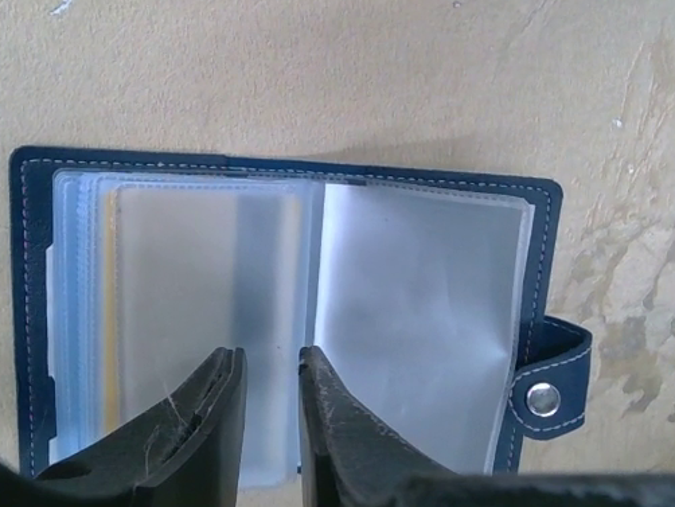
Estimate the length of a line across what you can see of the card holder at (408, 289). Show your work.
True span ≈ 16.3 cm
Edges: (16, 311), (589, 337)
Span in pixels = √((589 − 16)² + (337 − 311)²) = 574 px
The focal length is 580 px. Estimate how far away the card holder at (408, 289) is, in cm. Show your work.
Distance from the camera = focal length × true span / span in pixels = 580 × 16.3 / 574 = 16.5 cm
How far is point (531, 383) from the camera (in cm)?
15.9
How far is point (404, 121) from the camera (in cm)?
18.6
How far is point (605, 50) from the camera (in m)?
0.20
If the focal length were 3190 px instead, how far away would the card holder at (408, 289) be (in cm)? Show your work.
Distance from the camera = focal length × true span / span in pixels = 3190 × 16.3 / 574 = 90.6 cm
